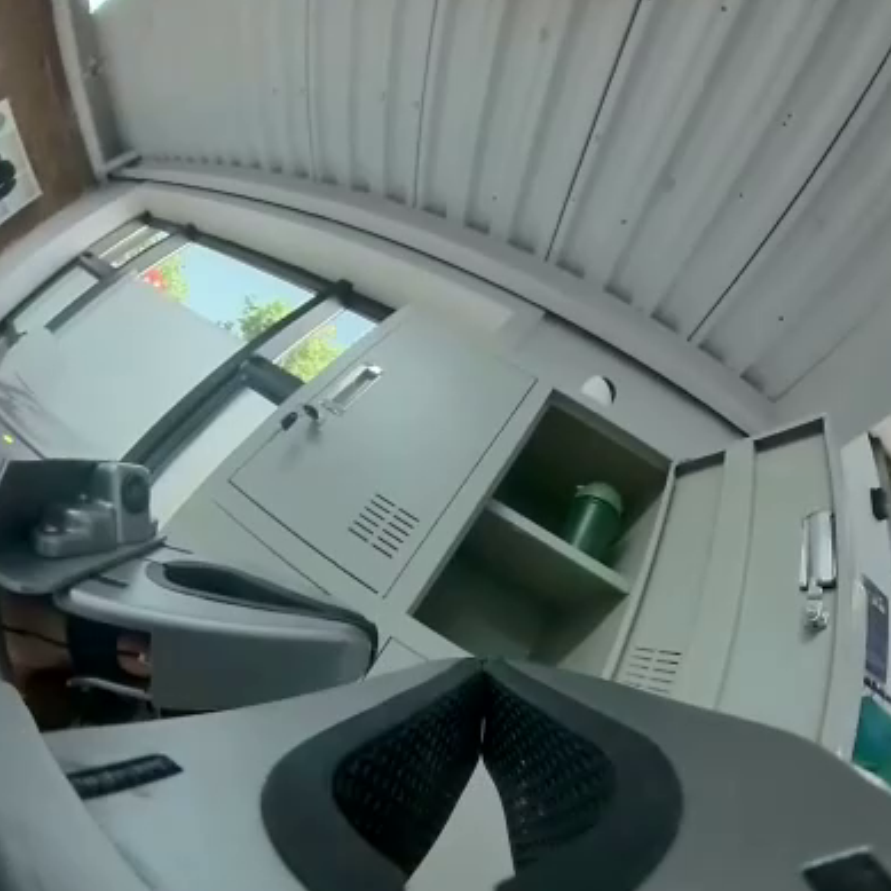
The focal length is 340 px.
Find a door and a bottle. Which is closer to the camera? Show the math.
Door: at (761, 566), depth ≈ 30.6 cm
Bottle: at (598, 514), depth ≈ 54.5 cm
Depths: 30.6 < 54.5
Closer: door
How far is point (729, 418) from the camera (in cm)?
126.2
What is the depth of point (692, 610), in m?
0.346
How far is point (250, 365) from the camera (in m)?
1.239
